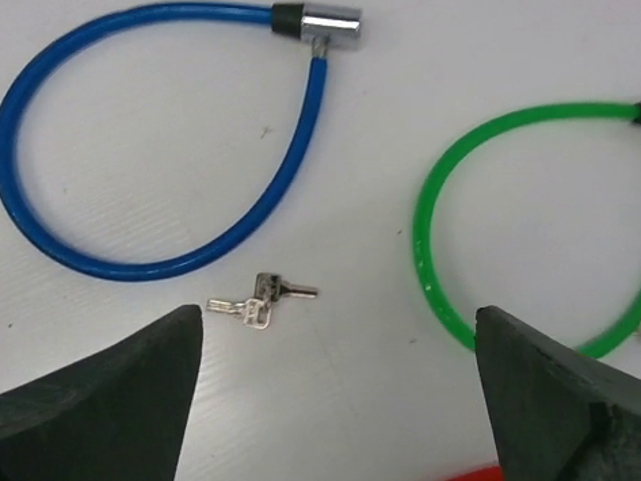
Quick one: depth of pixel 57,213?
Around 33.8 cm
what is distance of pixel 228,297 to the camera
Around 34.3 cm
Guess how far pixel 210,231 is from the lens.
Around 34.8 cm
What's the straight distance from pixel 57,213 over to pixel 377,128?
Around 21.6 cm
